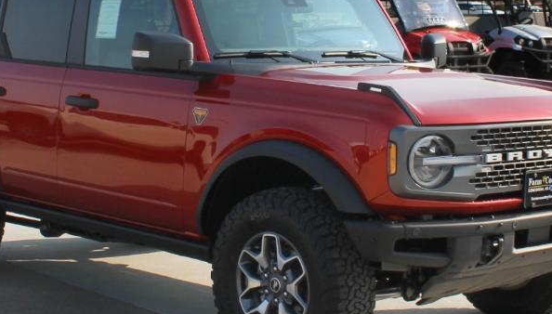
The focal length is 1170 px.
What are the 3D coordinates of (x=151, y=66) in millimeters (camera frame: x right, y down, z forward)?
(-621, -454, 5824)

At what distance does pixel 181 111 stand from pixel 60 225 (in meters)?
1.34

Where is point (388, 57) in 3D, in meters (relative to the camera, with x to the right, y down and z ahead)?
(0.63, -0.56, 6.62)

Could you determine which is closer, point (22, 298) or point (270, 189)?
point (270, 189)

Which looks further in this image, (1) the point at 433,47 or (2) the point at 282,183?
(1) the point at 433,47

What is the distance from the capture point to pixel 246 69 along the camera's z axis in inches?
229

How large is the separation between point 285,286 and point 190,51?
4.14 feet

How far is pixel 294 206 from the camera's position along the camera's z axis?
17.4 feet

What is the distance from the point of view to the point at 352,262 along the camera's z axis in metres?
5.20

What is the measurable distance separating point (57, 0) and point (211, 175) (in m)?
1.85

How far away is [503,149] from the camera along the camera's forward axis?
5.31 meters

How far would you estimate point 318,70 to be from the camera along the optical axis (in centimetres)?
594

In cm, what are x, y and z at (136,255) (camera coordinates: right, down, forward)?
(-100, 71, 828)

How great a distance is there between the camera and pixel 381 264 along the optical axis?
16.9 feet

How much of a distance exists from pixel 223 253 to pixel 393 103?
3.75 ft

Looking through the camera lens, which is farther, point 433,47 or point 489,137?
point 433,47

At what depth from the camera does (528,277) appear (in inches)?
222

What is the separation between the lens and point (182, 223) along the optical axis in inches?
235

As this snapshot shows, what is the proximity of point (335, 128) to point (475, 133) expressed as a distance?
2.01ft

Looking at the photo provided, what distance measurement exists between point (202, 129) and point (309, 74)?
60 centimetres

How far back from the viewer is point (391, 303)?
705 centimetres
